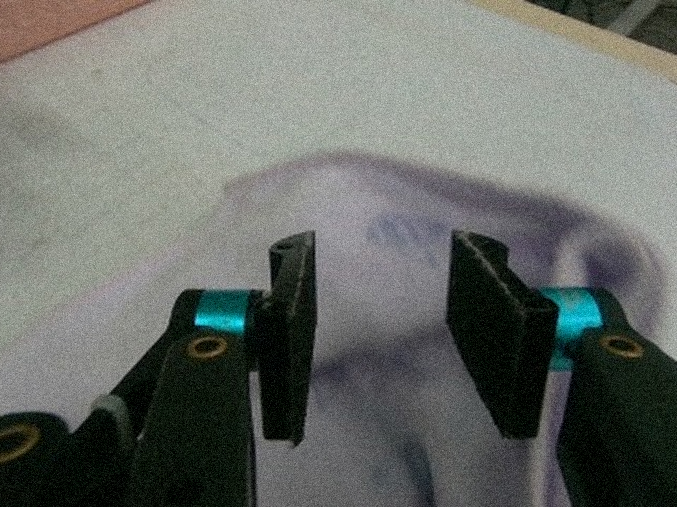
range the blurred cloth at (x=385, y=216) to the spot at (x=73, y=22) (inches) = 11.1
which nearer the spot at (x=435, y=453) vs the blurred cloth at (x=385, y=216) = spot at (x=435, y=453)
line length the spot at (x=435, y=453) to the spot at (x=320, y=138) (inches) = 7.0
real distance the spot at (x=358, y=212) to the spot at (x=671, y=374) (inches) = 7.1
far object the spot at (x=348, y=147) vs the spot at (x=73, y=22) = spot at (x=73, y=22)
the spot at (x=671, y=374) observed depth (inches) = 2.4
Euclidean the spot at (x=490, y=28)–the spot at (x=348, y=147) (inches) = 6.6
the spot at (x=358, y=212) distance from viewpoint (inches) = 9.2
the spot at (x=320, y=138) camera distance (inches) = 10.5
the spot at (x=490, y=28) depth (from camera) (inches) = 13.3
